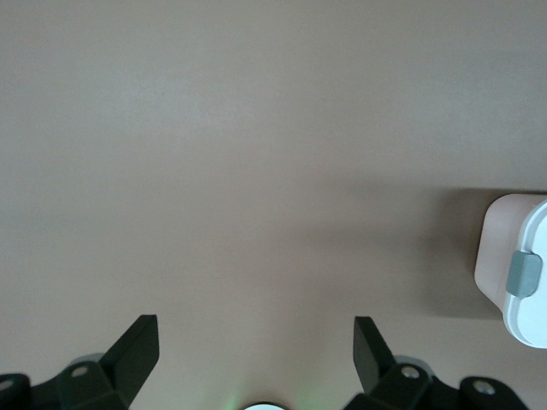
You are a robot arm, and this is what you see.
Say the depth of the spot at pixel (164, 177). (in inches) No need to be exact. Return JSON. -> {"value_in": 24}
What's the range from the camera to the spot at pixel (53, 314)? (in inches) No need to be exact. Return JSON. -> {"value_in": 26}
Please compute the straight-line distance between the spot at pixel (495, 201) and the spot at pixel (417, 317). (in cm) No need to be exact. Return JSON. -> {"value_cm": 26}
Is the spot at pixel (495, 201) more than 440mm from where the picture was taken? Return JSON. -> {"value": true}
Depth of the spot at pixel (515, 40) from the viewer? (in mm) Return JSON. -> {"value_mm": 546}
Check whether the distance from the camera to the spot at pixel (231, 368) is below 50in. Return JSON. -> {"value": true}
